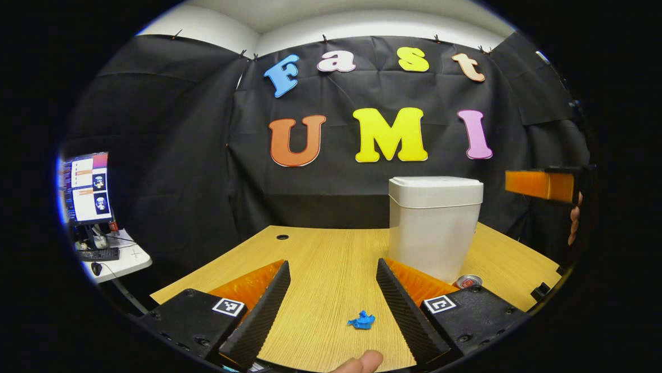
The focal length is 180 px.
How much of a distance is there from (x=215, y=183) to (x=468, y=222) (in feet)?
3.260

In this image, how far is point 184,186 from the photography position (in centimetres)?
60.4

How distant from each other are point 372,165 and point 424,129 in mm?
319

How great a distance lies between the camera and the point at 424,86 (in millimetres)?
688

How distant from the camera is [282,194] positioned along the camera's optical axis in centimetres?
83.4

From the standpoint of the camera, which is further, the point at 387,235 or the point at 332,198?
the point at 332,198

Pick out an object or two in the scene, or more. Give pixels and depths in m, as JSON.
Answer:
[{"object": "desk", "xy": [326, 257], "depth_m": 0.503}]

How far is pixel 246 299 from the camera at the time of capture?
0.252ft

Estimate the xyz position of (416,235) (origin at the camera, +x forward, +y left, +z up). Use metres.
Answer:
(0.289, -0.155, -0.101)

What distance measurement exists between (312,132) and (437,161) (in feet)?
1.981

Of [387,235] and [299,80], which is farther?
[299,80]

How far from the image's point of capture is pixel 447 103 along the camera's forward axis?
66.5cm

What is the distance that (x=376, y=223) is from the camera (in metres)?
0.768

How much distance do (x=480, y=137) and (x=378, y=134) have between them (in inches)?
21.21

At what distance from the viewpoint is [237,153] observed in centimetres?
83.6

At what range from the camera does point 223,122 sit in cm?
78.5

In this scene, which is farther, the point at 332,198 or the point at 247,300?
the point at 332,198

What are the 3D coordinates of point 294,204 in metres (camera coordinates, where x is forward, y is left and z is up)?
(0.834, 0.172, -0.096)
